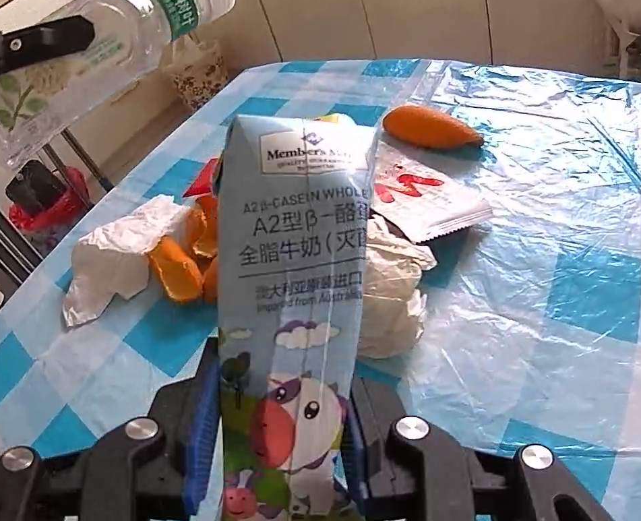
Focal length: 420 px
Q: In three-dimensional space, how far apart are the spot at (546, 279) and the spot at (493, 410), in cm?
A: Around 8.1 centimeters.
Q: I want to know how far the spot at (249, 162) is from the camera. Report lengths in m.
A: Around 0.106 meters.
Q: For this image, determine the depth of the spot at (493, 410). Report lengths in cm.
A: Around 16.6 centimeters.
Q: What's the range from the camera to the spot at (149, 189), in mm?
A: Around 359 millimeters.
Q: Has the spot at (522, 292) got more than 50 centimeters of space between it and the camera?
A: No.
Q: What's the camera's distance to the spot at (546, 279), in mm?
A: Around 202 millimeters.
